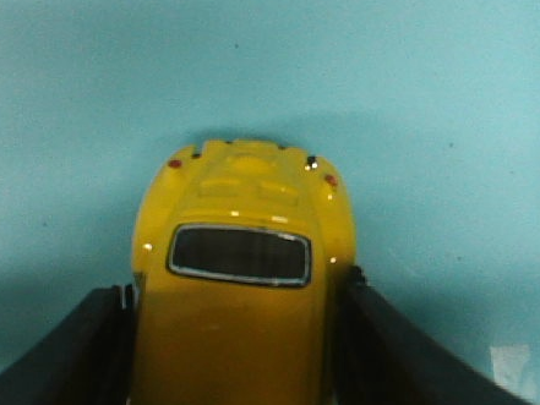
Camera distance of point x=93, y=58? Use cm. Round it. -> 16 cm.
Camera-to-yellow beetle seen at x=235, y=327 range? Use cm. Round it. Not visible? Then just say null. -> 11 cm.
